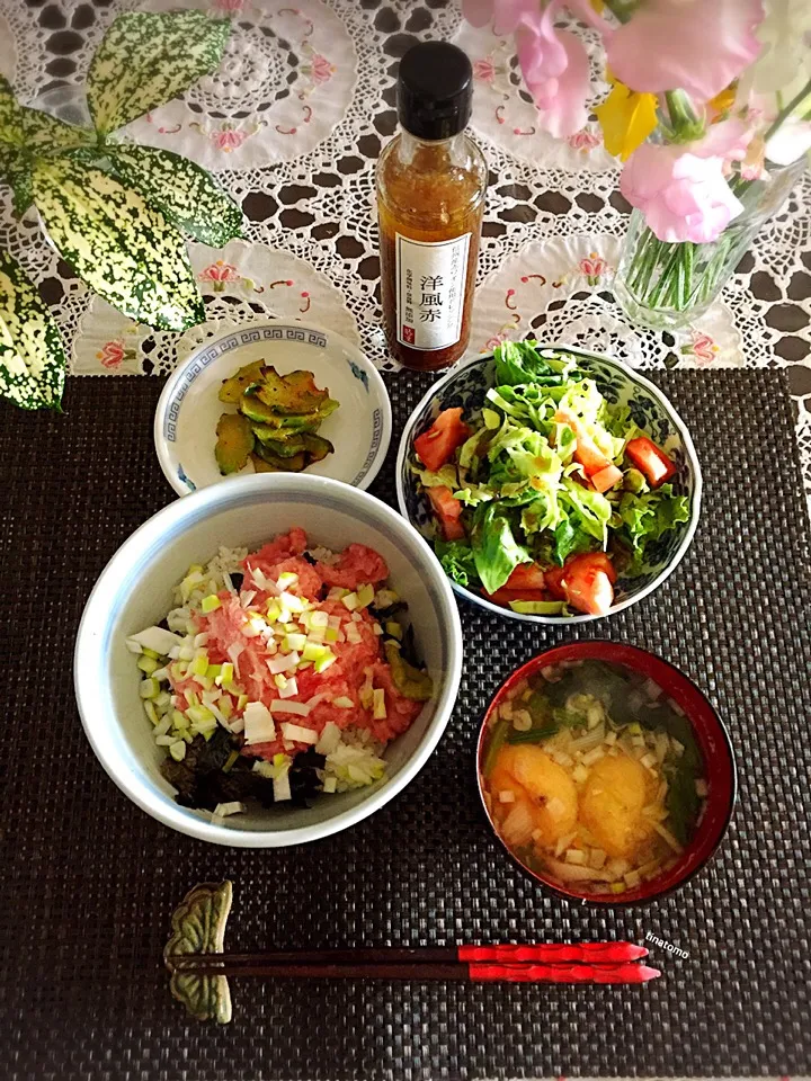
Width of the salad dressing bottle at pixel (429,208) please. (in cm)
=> 5.0
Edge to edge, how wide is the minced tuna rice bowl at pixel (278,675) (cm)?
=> 13.3
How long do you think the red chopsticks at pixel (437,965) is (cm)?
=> 21.9
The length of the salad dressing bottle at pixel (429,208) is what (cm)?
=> 15.8
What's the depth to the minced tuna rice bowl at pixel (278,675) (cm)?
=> 51.0
